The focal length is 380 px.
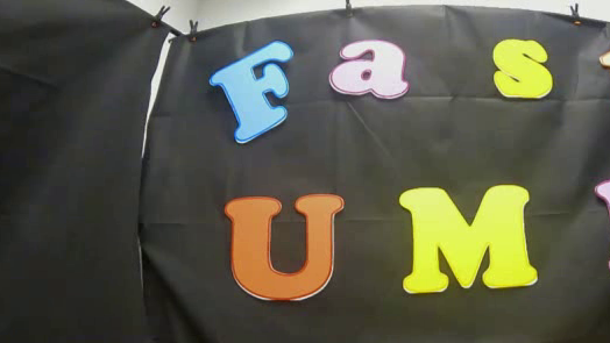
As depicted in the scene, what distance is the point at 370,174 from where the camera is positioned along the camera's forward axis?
94.4cm

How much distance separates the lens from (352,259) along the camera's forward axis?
872 mm

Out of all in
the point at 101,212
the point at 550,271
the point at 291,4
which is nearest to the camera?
the point at 550,271

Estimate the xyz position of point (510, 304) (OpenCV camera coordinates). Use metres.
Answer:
(0.485, 0.354, 0.736)

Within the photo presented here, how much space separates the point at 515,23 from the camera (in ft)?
3.338

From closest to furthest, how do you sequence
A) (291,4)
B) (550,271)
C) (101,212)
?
(550,271) < (101,212) < (291,4)

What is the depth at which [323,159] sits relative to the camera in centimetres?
98.6

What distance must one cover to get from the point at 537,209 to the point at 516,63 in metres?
0.527

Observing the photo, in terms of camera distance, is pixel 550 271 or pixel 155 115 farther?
pixel 155 115

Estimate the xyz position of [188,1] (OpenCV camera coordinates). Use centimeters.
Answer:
(-62.9, -96.8, 161.8)

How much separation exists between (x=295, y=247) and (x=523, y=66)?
0.896 meters

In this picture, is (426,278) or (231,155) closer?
(426,278)

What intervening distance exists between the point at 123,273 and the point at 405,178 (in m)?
0.786

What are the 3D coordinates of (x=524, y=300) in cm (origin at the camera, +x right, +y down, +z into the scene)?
(52.1, 34.4, 72.8)

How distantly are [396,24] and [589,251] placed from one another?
0.954 metres

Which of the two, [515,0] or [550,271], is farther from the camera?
[515,0]

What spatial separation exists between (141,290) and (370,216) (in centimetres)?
64.9

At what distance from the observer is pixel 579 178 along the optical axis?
786 millimetres

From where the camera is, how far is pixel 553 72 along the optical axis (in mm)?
930

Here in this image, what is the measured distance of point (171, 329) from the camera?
0.871 metres

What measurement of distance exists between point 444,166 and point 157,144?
2.772 ft

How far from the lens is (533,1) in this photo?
1082 millimetres

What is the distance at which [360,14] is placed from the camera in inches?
44.46
